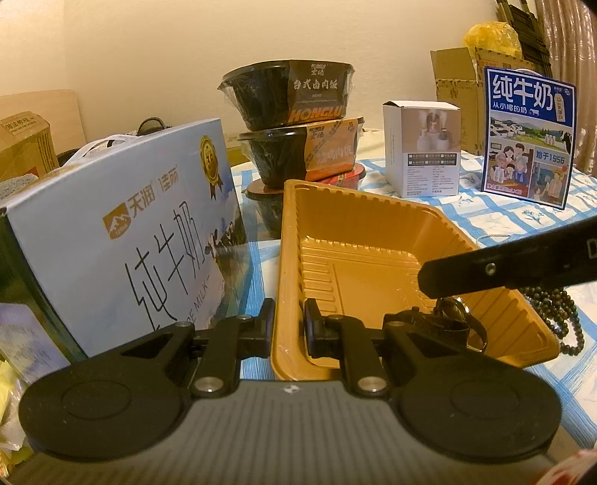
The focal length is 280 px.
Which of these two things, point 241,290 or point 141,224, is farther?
point 241,290

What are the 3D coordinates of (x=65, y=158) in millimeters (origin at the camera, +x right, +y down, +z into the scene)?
(-903, -315, 817)

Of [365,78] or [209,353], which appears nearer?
[209,353]

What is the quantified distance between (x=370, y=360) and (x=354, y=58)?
4.507ft

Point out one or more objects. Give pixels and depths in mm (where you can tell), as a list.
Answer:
- blue-checked tabletop (522, 220): 387 mm
- golden plastic tray (373, 239): 359 mm
- watch (453, 317)
- white box (422, 149): 485 mm
- blue milk card (530, 134)
- pale blue milk carton (123, 231): 113 mm

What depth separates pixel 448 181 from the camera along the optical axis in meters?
0.51

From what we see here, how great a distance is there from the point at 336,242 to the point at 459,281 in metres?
0.25

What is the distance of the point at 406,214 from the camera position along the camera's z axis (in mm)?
351

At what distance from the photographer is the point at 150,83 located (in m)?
1.01

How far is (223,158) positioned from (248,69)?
0.13m

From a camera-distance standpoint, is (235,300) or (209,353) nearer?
(209,353)

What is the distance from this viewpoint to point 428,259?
0.33 m

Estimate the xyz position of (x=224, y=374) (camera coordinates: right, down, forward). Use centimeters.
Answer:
(-1.7, 3.5, 6.3)

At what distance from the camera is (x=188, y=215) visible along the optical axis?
0.19m

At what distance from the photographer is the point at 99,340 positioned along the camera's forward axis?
0.276 ft

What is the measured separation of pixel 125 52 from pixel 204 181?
49.21 inches

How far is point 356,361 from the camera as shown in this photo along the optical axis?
0.238 feet

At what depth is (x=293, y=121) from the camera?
357mm
